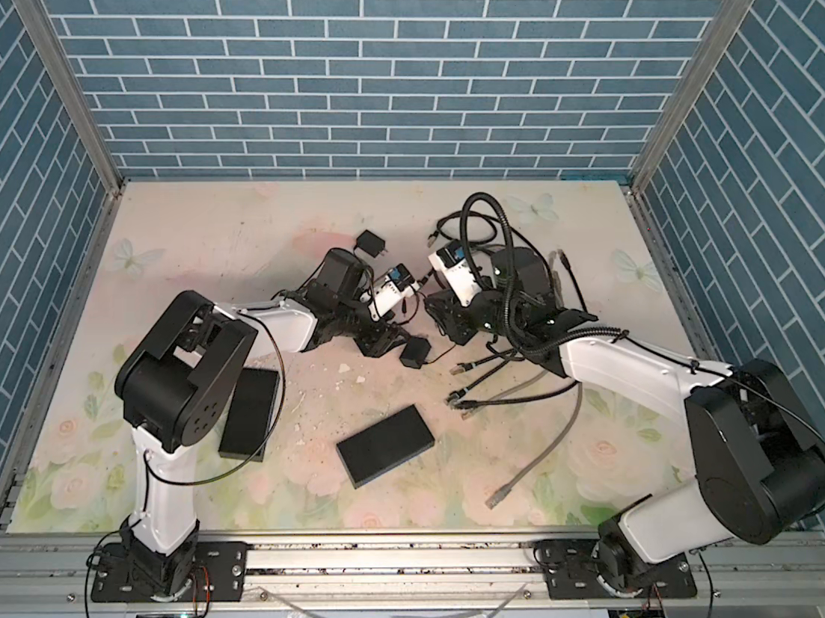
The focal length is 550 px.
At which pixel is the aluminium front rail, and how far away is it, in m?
(408, 572), 0.761 m
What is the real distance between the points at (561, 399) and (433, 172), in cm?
57.1
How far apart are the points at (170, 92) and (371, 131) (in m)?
0.417
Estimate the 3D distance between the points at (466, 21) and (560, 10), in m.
0.167
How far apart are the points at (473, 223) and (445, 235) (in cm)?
8.0
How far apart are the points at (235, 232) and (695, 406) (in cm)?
88.4
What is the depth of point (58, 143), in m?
1.069
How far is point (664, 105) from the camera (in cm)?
113.3
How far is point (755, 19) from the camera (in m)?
0.926
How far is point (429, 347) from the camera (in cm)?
95.8
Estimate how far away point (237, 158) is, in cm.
123.3
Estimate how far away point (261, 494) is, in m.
0.822
